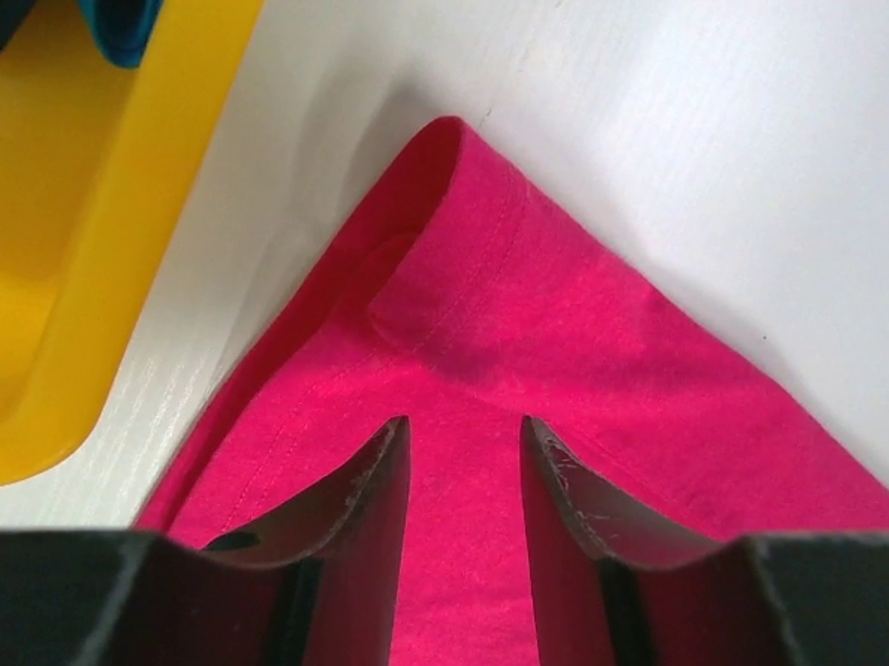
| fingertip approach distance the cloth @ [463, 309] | 0.02 m |
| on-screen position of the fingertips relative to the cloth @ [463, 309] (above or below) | below |
